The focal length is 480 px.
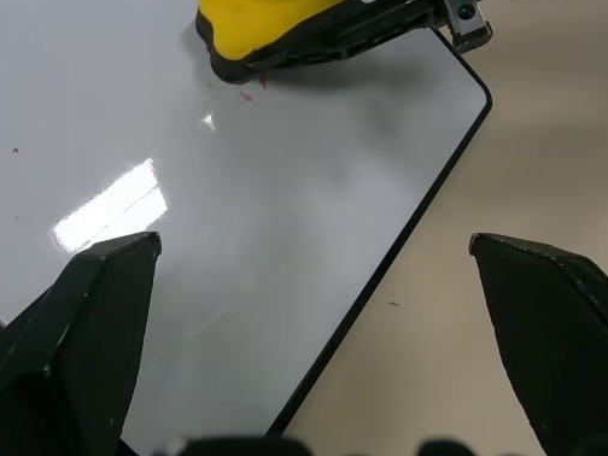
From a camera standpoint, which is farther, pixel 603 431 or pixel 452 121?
pixel 452 121

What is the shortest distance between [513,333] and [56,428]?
0.255 feet

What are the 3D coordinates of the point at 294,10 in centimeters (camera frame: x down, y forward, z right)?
(-8.7, 18.7, -0.4)

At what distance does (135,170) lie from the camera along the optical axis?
16.3cm

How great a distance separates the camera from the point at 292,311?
7.04 inches

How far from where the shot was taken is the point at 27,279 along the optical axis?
13.5 centimetres

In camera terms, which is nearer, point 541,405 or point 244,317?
point 541,405

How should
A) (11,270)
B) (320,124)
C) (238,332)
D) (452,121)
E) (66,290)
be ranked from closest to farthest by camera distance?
(66,290) → (11,270) → (238,332) → (320,124) → (452,121)

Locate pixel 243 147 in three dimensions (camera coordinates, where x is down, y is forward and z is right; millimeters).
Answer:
(-32, 190, -25)

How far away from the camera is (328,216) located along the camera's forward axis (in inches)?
7.94

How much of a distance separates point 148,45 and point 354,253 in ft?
0.388

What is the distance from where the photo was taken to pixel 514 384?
9.1cm

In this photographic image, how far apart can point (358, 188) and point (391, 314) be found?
2.22 inches

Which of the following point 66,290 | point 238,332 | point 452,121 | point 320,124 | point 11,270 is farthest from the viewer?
point 452,121

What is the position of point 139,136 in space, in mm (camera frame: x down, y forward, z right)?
(-33, 168, -59)

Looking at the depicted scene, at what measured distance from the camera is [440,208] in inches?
9.37

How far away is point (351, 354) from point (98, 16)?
0.162 meters

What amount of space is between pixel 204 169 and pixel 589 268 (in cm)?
13.3

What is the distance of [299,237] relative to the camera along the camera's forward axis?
19.1 cm

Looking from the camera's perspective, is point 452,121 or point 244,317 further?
point 452,121

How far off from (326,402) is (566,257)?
0.117m

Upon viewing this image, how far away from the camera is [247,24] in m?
0.179

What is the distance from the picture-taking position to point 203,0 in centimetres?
17.7
